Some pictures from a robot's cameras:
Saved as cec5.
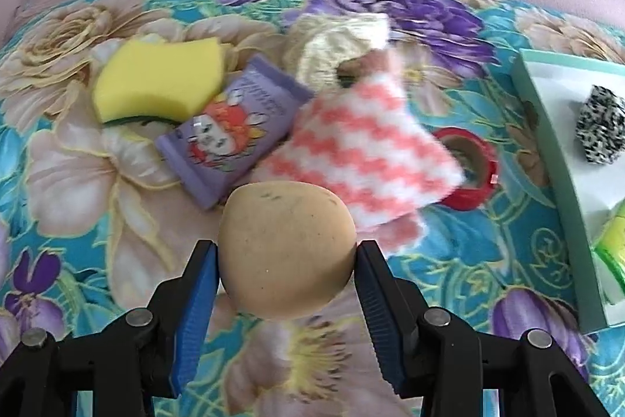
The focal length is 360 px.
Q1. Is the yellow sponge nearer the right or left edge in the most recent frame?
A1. Left.

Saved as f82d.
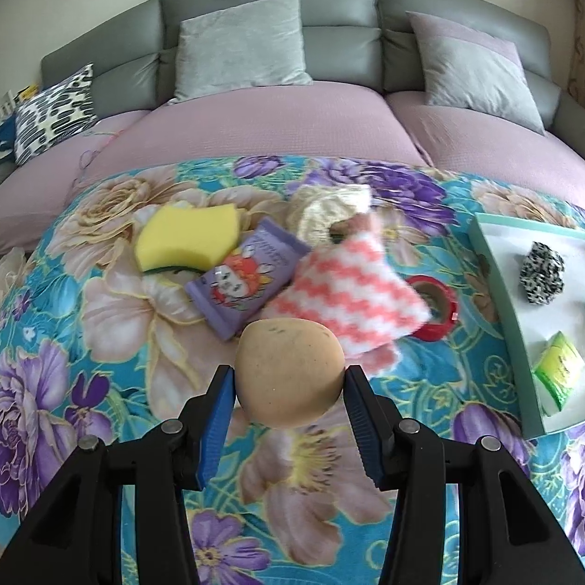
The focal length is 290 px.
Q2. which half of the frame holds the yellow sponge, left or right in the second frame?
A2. Left.

